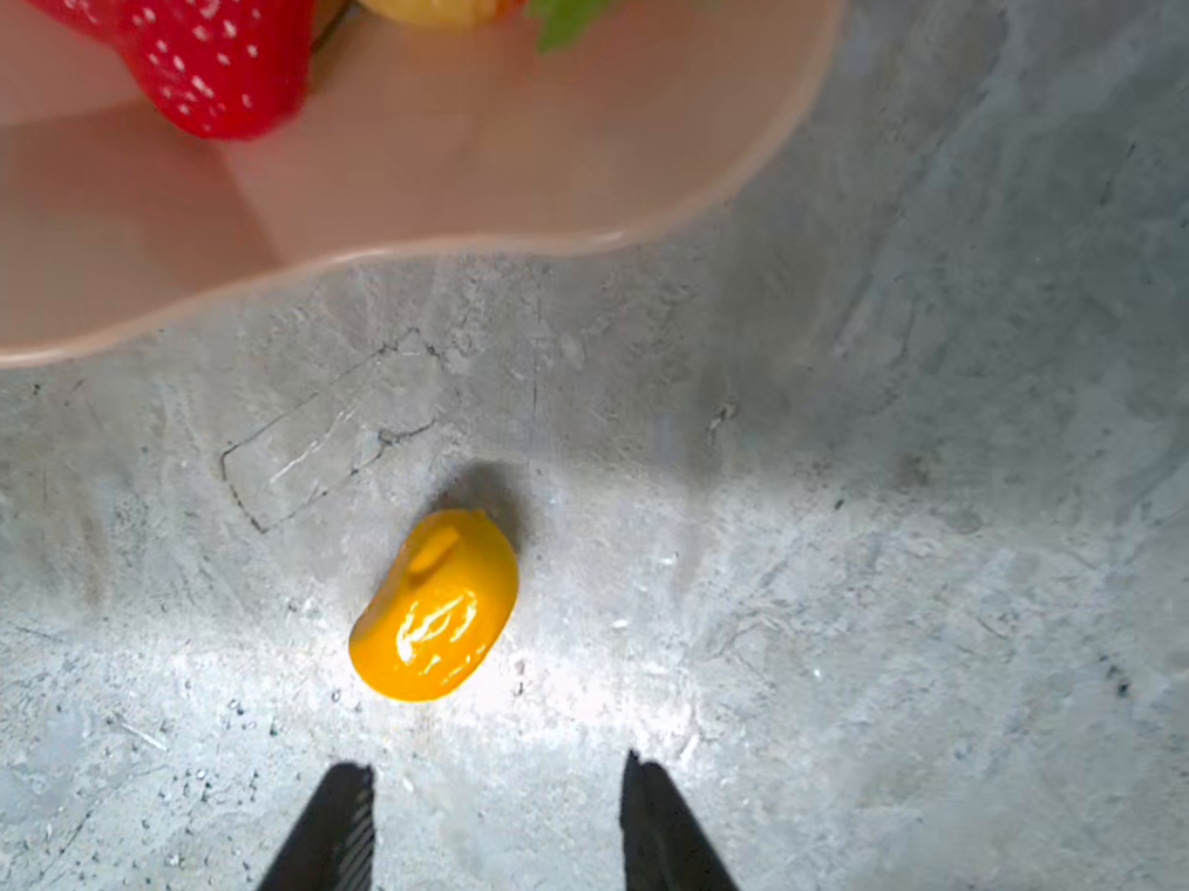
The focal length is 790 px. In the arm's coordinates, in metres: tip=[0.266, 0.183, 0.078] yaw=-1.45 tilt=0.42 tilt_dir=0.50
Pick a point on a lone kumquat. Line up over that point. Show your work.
Lone kumquat: pixel (436, 607)
Going straight down, the gripper lands at: (537, 583)
Gap right in the picture ≈ -0.017 m
Gap up in the picture ≈ 0.002 m
Picture right, in the arm's axes = (cos(yaw), sin(yaw)) = (cos(-1.45), sin(-1.45)) = (0.121, -0.993)
Picture up, in the arm's axes = (-sin(yaw), cos(yaw)) = (0.993, 0.121)
Move = gap right × picture right + gap up × picture up = -0.017 × (0.121, -0.993) + 0.002 × (0.993, 0.121) = (0.000, 0.017) m
Target = tip + move = (0.266, 0.183) + (0.000, 0.017) = (0.266, 0.200) m
Length of the move = √(0.000² + 0.017²) = 0.017 m
Lined up already (within 0.02 m)? 0.017 < 0.02, so yes
